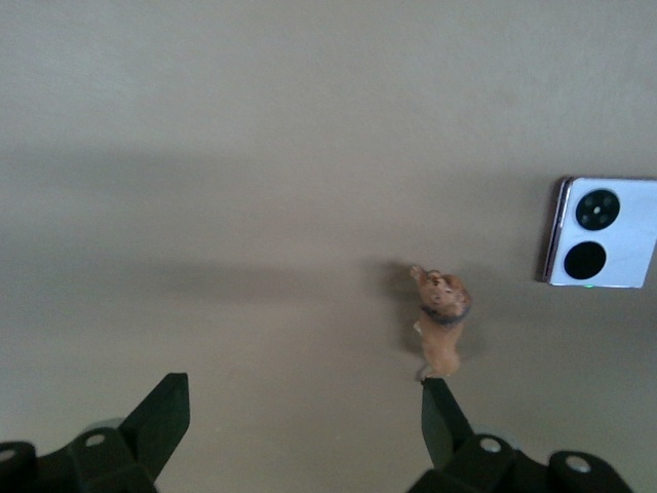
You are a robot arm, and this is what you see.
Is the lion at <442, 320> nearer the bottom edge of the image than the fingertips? No.
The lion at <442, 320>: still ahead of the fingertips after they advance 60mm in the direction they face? yes
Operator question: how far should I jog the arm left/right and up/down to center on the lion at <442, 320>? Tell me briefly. Adjust 88mm to the right and 4mm up.
